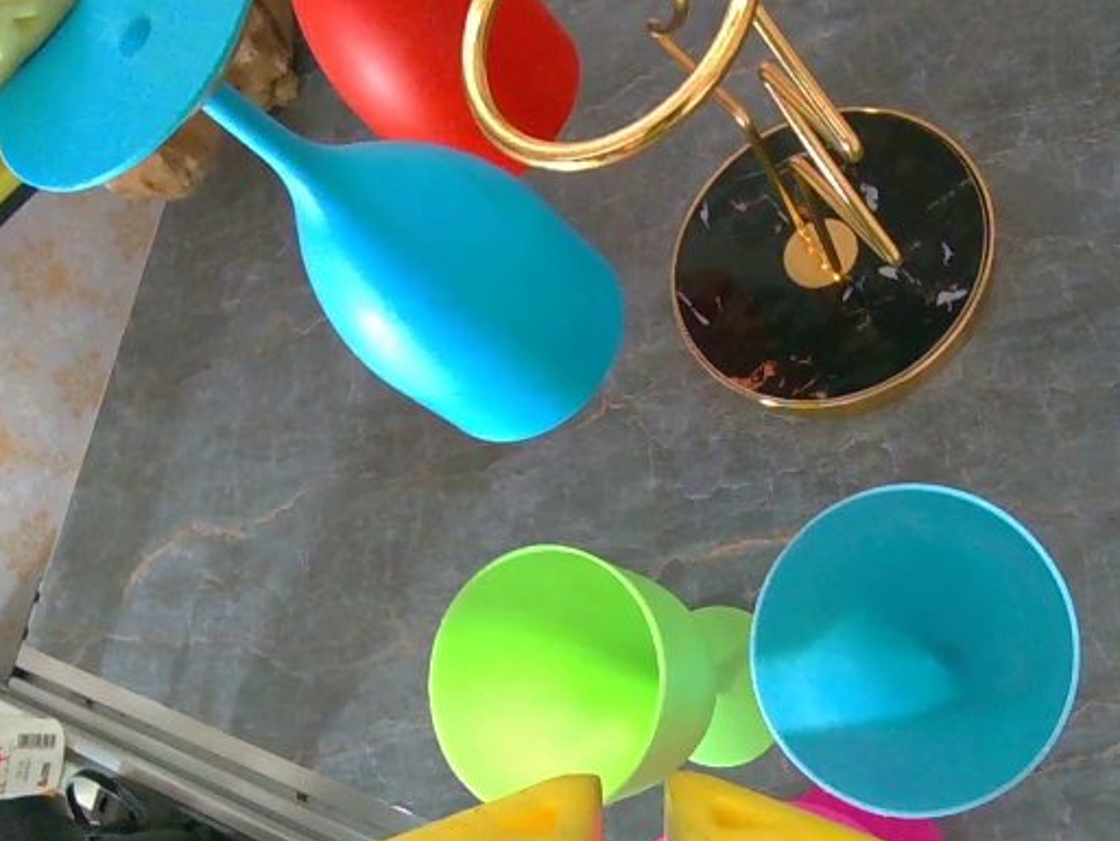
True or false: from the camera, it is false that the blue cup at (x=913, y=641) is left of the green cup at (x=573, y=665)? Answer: true
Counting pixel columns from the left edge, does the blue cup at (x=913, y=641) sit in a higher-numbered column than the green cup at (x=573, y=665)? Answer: yes
